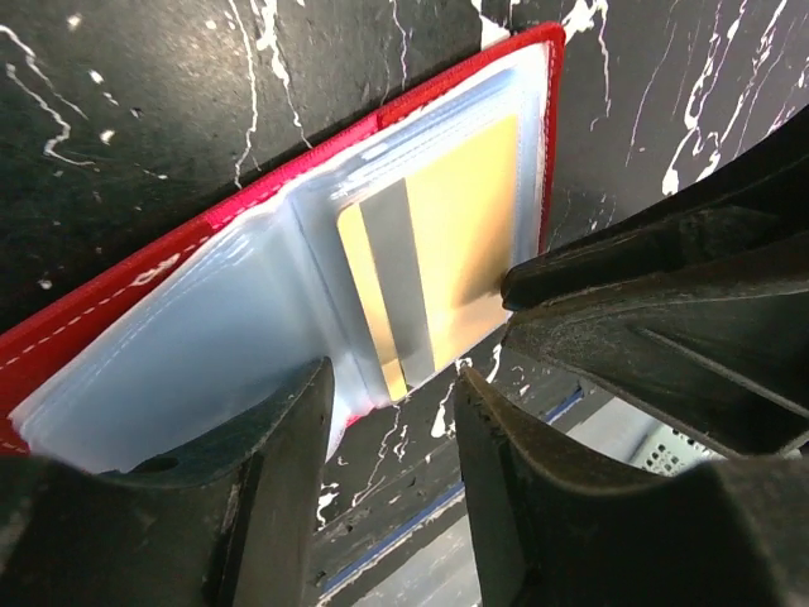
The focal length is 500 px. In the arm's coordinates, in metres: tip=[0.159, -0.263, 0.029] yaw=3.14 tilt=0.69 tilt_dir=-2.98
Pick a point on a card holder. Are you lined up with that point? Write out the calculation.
Card holder: at (369, 266)
Going straight down, the gripper lands at: (376, 356)
Gap right in the picture ≈ -0.001 m
Gap up in the picture ≈ 0.036 m
Picture right, in the arm's axes = (cos(yaw), sin(yaw)) = (cos(3.14), sin(3.14)) = (-1.000, 0.002)
Picture up, in the arm's axes = (-sin(yaw), cos(yaw)) = (-0.002, -1.000)
Move = gap right × picture right + gap up × picture up = -0.001 × (-1.000, 0.002) + 0.036 × (-0.002, -1.000) = (0.001, -0.036) m
New position = tip + move = (0.159, -0.263) + (0.001, -0.036) = (0.160, -0.299) m
Length of the move = √(0.001² + (-0.036)²) = 0.036 m
Lined up (within 0.02 m)? 0.036 ≥ 0.02, so no
